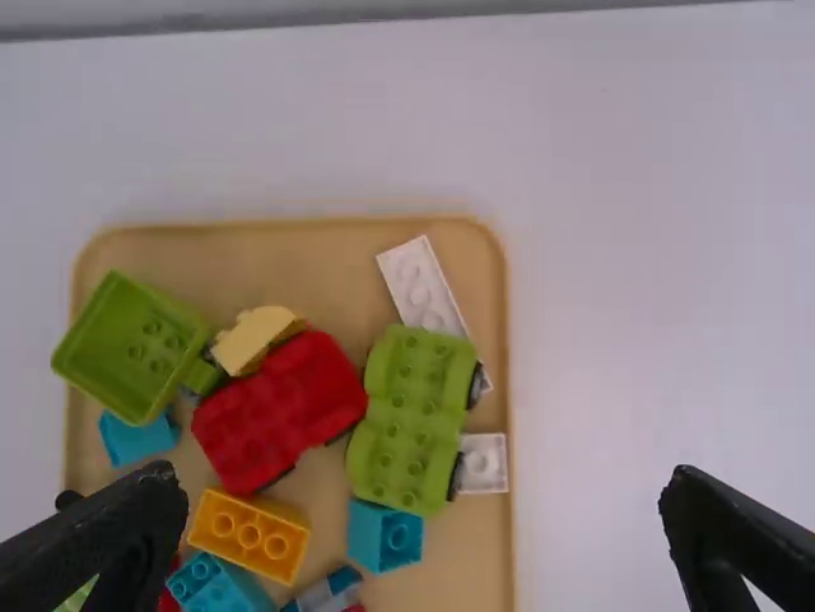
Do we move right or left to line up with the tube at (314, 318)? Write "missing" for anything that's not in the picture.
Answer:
missing
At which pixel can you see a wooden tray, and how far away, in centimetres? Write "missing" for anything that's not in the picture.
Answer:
(459, 561), 28.0 cm
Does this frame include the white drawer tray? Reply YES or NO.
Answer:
NO
